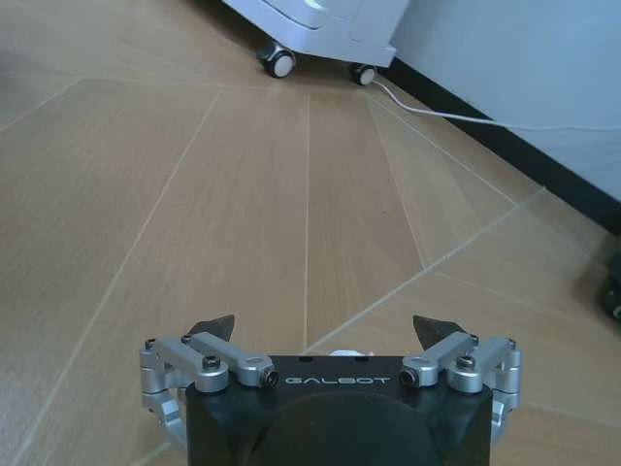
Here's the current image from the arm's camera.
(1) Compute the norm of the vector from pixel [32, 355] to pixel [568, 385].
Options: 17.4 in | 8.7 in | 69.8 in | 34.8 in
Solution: 17.4 in
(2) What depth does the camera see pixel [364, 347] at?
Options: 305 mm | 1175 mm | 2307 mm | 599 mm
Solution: 305 mm
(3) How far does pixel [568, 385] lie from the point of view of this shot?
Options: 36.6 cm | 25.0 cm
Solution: 36.6 cm
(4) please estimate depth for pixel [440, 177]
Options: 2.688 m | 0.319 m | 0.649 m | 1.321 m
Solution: 0.649 m
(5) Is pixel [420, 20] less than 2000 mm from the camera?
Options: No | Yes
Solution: Yes
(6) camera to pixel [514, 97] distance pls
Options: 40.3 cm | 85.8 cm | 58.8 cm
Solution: 85.8 cm
